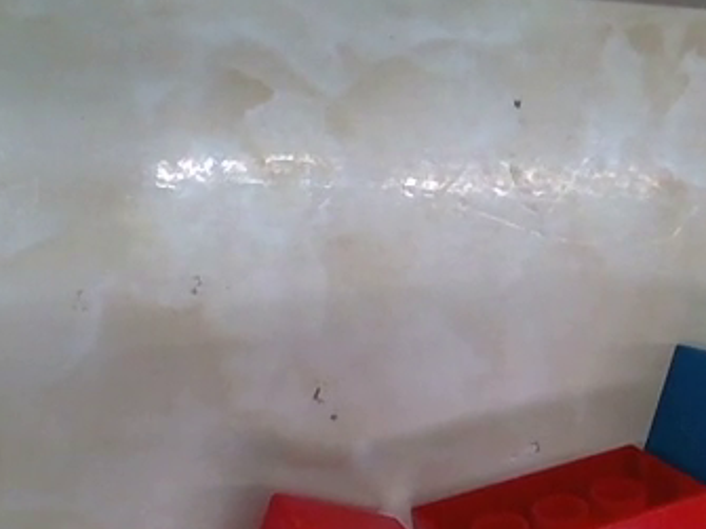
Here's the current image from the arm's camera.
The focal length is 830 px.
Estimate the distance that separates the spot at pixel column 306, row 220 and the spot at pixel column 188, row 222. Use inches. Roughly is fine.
1 inch

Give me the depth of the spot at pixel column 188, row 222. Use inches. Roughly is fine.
7 inches

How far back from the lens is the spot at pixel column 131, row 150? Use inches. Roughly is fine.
7 inches

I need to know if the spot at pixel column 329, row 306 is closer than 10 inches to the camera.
yes

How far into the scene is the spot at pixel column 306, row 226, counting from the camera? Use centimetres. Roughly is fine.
18 centimetres

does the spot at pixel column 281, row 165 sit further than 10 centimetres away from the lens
yes

